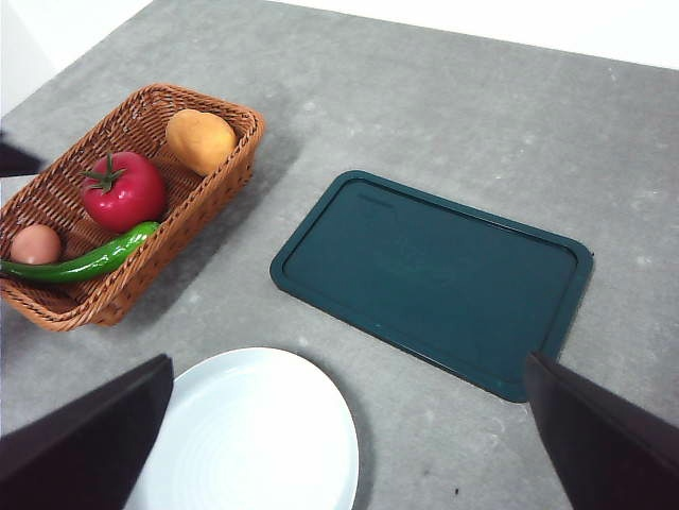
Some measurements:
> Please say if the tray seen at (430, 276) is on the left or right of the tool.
right
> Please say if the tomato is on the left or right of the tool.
left
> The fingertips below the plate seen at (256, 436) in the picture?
no
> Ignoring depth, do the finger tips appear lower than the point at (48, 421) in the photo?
no
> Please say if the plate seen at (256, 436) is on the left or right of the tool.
left
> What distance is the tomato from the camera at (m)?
0.481
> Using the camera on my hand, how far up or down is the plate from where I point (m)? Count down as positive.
0.201
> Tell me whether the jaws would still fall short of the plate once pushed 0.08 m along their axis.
yes
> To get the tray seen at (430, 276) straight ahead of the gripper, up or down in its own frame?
down
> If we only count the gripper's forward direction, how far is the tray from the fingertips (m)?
0.301
